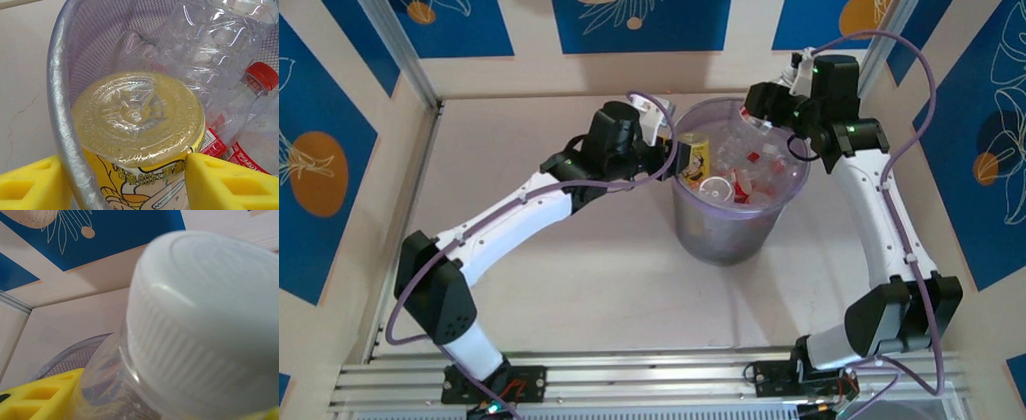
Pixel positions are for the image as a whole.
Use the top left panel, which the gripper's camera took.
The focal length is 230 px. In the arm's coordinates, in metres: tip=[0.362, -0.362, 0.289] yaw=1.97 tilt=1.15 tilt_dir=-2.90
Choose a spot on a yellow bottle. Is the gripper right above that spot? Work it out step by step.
Yellow bottle: at (136, 121)
Going straight down, the gripper lands at: (129, 165)
Offset right in the image: about 0.001 m
Offset up in the image: about 0.019 m
Image right, in the arm's axes = (cos(yaw), sin(yaw)) = (cos(1.97), sin(1.97)) = (-0.389, 0.921)
Image up, in the arm's axes = (-sin(yaw), cos(yaw)) = (-0.921, -0.389)
Move = offset right * image right + offset up * image up = 0.001 * (-0.389, 0.921) + 0.019 * (-0.921, -0.389) = (-0.018, -0.006) m
Target = tip + move = (0.362, -0.362) + (-0.018, -0.006) = (0.344, -0.368) m
Distance to move = sqrt((-0.018)^2 + (-0.006)^2) = 0.019 m
Lined up (within 0.02 m)? 0.019 < 0.02, so yes
